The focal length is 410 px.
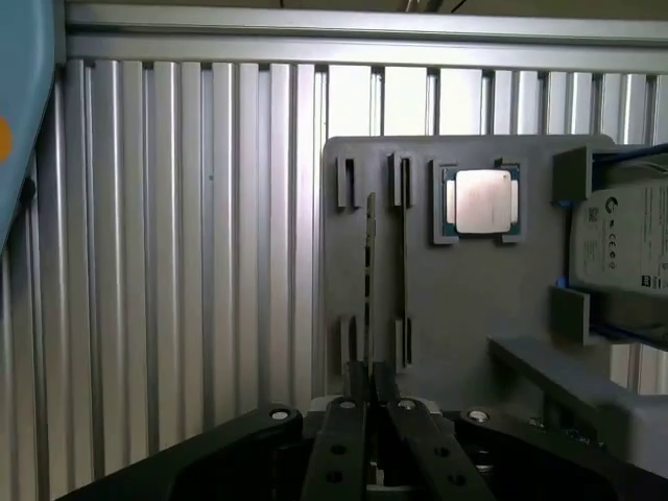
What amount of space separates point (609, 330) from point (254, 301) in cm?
23.1

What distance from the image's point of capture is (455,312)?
29.0cm

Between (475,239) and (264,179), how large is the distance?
154mm

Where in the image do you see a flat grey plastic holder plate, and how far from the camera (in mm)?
(471, 303), 290 mm

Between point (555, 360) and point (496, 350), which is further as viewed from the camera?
point (496, 350)

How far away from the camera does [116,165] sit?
11.22 inches

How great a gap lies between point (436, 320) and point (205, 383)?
0.562 feet

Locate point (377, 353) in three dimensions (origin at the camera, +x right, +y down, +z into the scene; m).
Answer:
(0.031, 0.069, 0.289)

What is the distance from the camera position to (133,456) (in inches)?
11.57

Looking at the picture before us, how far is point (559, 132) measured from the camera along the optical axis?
0.293 m

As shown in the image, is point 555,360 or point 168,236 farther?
point 168,236

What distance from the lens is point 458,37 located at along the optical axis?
28.8 cm

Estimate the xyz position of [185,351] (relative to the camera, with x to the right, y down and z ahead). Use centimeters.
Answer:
(-10.5, 6.8, 29.2)

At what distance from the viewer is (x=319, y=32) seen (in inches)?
11.22

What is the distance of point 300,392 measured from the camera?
0.298 metres

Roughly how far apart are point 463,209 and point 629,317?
0.373 feet

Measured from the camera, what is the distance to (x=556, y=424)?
282mm
